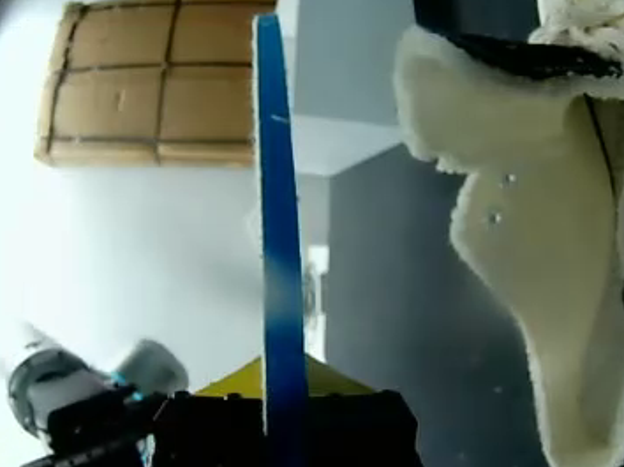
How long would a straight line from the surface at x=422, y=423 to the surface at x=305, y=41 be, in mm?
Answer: About 409 mm
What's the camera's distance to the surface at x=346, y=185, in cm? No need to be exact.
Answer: About 65 cm
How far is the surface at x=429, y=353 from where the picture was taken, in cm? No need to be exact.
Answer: About 34 cm
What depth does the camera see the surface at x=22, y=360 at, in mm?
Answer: About 239 mm
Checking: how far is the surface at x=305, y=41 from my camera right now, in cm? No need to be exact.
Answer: About 35 cm
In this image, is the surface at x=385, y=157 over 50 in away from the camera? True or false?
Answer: False
